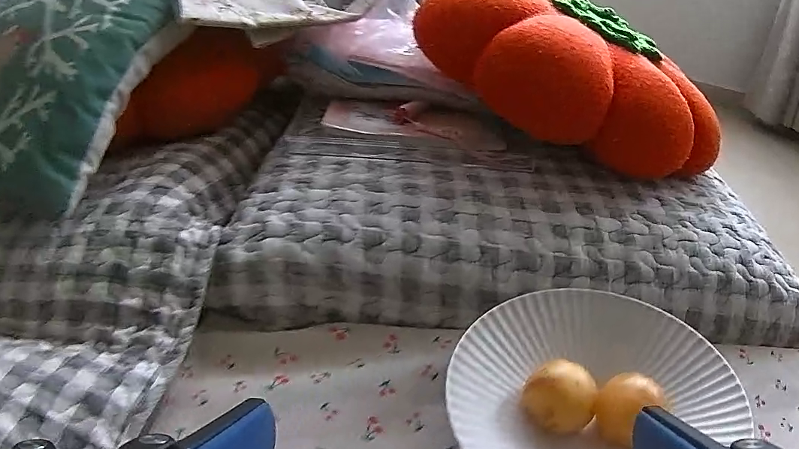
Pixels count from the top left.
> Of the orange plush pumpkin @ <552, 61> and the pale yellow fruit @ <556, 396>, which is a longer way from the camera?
the orange plush pumpkin
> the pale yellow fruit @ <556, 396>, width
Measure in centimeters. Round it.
roughly 5 cm
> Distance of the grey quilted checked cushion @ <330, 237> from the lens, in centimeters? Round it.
roughly 42 cm
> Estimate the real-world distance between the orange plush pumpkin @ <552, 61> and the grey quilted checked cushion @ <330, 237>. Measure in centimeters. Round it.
roughly 24 cm
